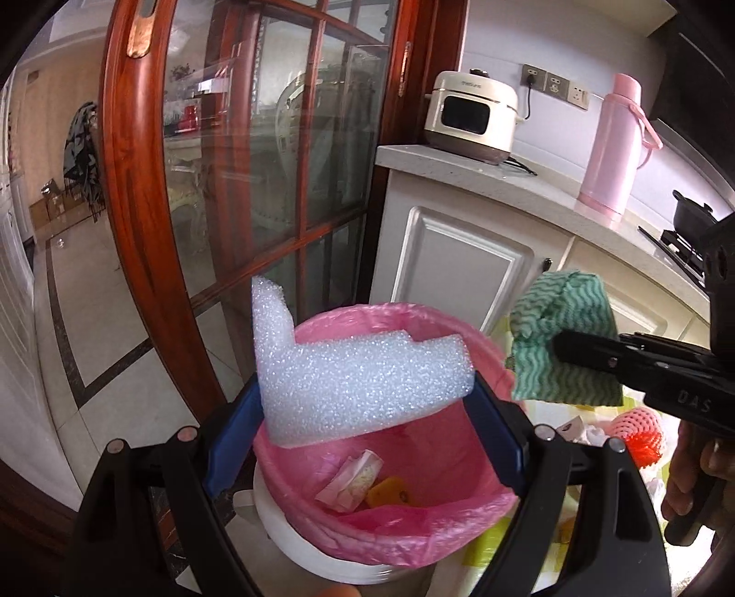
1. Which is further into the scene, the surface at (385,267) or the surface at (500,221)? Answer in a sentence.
The surface at (385,267) is farther.
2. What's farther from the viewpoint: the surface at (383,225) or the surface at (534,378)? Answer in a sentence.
The surface at (383,225), it's more distant.
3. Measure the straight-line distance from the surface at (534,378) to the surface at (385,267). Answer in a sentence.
They're about 20.7 in apart.
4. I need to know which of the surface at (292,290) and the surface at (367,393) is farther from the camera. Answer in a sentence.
It would be the surface at (292,290).
